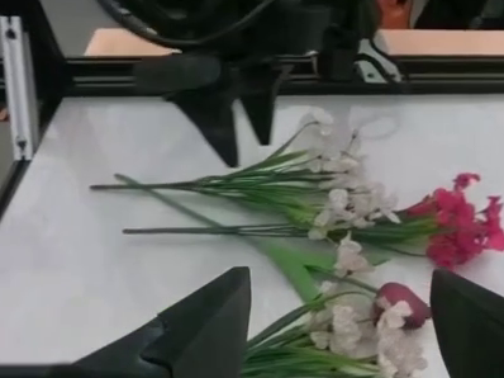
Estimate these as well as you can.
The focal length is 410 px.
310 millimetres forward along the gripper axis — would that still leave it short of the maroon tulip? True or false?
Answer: False
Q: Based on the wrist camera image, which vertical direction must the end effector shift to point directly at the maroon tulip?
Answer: Down
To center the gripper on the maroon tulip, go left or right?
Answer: Right
